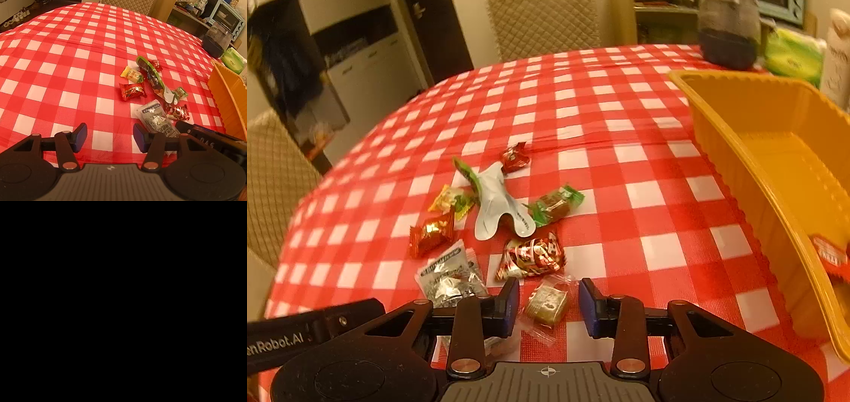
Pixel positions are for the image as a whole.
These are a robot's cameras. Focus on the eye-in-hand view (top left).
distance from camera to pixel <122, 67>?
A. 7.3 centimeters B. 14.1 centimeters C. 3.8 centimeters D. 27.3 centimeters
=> D. 27.3 centimeters
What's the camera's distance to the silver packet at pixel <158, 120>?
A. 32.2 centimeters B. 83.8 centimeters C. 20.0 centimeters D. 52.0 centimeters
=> C. 20.0 centimeters
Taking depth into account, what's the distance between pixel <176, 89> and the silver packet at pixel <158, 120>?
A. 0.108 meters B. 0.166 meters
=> A. 0.108 meters
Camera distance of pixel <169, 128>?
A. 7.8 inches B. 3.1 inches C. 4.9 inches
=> A. 7.8 inches
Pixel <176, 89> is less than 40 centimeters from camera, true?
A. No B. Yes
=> B. Yes
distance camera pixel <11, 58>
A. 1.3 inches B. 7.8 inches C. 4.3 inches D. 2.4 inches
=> B. 7.8 inches
